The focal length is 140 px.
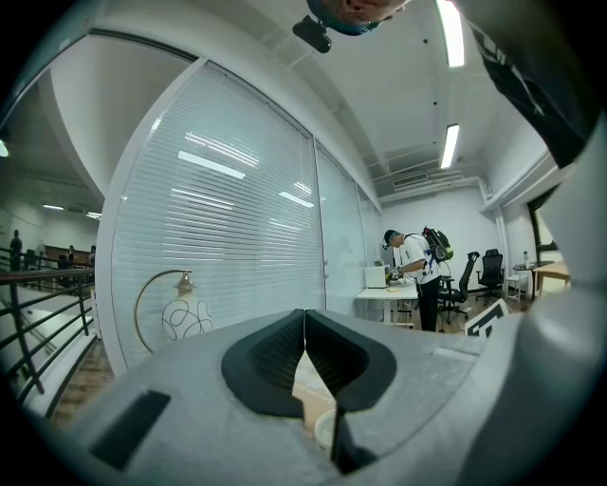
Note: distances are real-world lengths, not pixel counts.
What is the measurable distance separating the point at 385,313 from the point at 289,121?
2.01 metres

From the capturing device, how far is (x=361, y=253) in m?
1.73

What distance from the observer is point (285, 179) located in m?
0.83

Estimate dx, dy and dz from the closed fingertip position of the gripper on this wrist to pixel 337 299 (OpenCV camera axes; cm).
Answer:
(26.1, 42.4, 99.8)

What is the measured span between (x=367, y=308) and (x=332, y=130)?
8.124 ft

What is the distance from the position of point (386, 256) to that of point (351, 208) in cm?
185.7

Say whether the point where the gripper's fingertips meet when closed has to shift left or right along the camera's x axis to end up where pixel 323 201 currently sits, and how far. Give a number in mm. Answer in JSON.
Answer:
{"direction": "right", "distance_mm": 154}

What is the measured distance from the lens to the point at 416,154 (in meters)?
2.40

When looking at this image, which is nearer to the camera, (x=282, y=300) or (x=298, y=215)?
(x=282, y=300)

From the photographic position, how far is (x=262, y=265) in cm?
63.1

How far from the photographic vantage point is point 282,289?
698mm

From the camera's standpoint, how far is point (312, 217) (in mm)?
1004

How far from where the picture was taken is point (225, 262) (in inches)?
19.69

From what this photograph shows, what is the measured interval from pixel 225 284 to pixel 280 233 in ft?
1.21

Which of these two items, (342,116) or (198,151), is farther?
(342,116)

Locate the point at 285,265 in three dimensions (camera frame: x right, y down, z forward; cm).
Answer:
(-10.1, 12.6, 73.8)

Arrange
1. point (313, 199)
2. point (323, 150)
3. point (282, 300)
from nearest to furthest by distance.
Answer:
1. point (282, 300)
2. point (313, 199)
3. point (323, 150)

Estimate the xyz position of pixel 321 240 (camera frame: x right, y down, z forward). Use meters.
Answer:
(0.130, -0.005, 1.048)

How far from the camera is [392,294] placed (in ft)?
4.21

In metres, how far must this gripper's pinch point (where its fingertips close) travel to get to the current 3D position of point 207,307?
0.36

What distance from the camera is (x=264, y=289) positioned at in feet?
2.02

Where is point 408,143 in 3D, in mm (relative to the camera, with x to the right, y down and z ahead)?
(2093, -1968, 2173)

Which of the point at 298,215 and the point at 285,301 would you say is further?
the point at 298,215

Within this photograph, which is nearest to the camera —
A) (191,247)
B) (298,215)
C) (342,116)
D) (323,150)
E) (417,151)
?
(191,247)

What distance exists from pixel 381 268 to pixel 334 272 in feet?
2.86

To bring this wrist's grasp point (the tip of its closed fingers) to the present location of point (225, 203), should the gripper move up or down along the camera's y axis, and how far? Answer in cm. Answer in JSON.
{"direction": "up", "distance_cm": 20.7}

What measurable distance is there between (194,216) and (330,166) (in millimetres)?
1385
